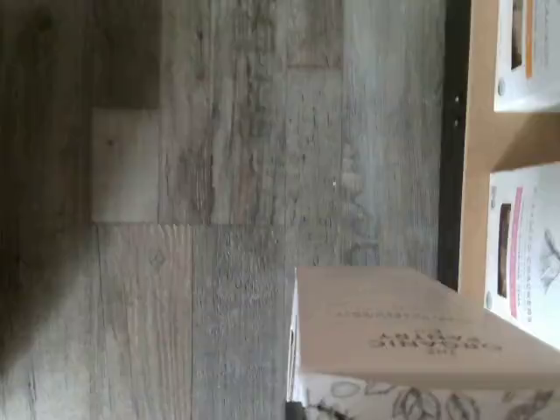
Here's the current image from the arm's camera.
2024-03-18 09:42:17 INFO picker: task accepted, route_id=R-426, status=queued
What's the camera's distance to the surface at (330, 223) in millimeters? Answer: About 510 mm
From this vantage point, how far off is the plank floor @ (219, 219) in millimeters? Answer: About 507 mm
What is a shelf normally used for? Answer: Storing or displaying items
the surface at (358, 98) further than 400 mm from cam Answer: Yes
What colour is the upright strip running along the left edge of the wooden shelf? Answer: The strip is black.
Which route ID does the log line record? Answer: R-426
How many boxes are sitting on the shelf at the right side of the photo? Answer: Two boxes
